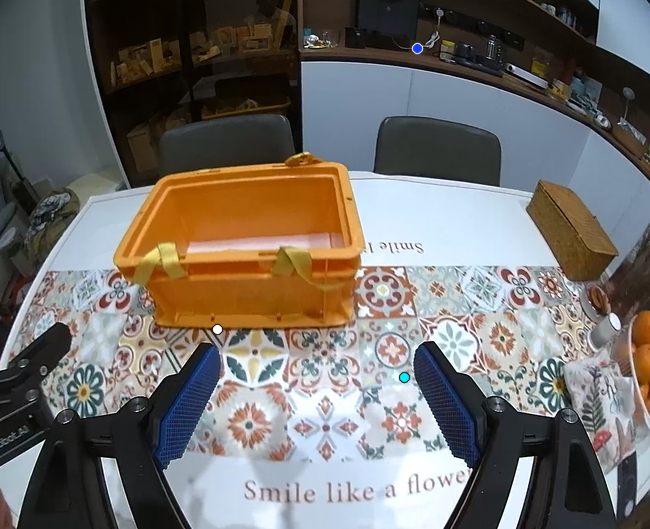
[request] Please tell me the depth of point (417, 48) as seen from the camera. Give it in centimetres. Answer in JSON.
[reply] {"answer_cm": 101.3}
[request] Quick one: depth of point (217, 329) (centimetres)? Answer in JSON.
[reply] {"answer_cm": 37.6}
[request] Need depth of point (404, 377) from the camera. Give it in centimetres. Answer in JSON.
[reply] {"answer_cm": 33.7}
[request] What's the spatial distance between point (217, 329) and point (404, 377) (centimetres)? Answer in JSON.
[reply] {"answer_cm": 26.4}
